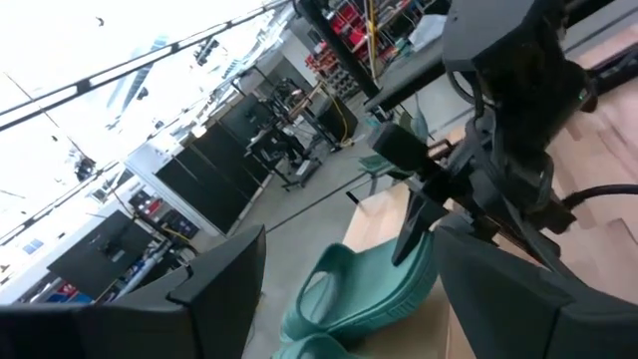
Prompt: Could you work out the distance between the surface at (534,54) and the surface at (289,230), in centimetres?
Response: 360.6 centimetres.

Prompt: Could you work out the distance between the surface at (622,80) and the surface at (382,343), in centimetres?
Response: 59.8 centimetres.

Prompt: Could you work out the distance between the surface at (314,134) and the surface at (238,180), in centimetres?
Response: 141.7 centimetres.

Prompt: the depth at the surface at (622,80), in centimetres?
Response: 53.8 centimetres.

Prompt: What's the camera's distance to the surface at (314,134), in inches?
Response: 188.6 inches.

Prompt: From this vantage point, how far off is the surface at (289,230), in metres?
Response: 3.721 metres.

